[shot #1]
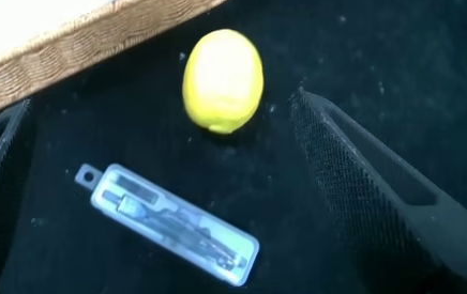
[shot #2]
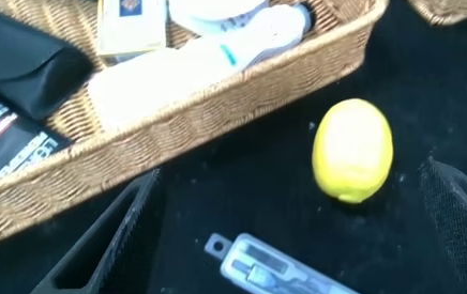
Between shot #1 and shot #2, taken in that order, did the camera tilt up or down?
Up.

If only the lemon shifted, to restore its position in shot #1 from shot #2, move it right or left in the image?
Left.

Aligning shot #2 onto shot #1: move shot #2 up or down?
Up.

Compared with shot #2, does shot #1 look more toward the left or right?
Right.

